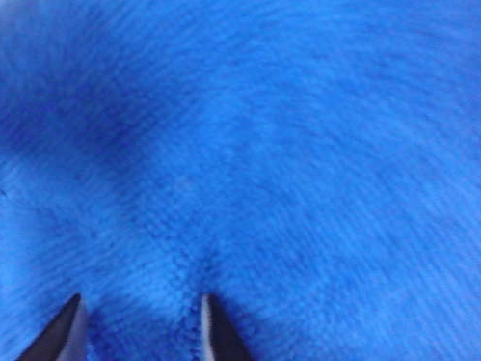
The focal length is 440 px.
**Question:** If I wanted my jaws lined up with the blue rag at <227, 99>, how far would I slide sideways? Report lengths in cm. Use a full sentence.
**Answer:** With respect to the gripper tips, the lateral displacement of the blue rag at <227, 99> is 1.7 cm right.

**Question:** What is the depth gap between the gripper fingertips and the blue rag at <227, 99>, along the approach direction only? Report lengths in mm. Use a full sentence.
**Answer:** The approach-axis offset between the TCP and the blue rag at <227, 99> is 15 mm.

